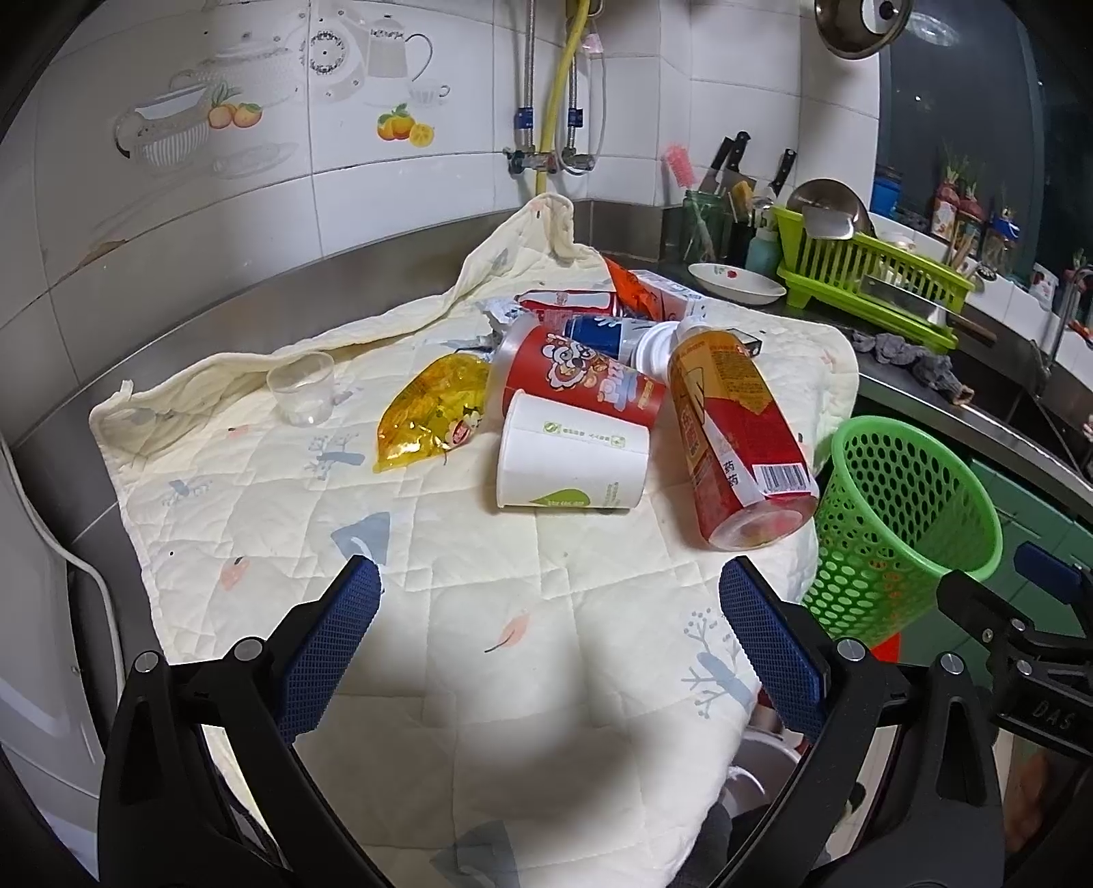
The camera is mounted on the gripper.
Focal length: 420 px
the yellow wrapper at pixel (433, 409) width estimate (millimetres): 59
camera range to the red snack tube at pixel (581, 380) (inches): 11
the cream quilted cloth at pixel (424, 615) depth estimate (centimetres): 20
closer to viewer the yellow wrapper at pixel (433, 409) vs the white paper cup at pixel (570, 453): white paper cup
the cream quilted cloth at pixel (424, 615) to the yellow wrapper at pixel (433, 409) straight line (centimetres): 15
